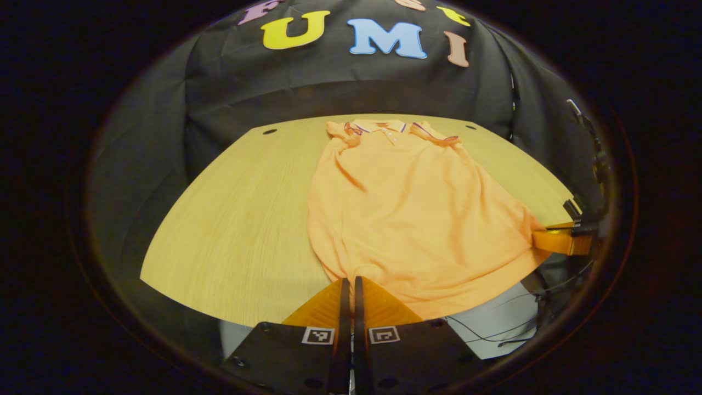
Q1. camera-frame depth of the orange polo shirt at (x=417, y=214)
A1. Depth: 22.7cm.

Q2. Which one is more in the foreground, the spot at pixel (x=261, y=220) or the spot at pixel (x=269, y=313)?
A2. The spot at pixel (x=269, y=313) is closest.

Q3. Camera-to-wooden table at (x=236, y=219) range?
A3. Depth: 23.9cm.

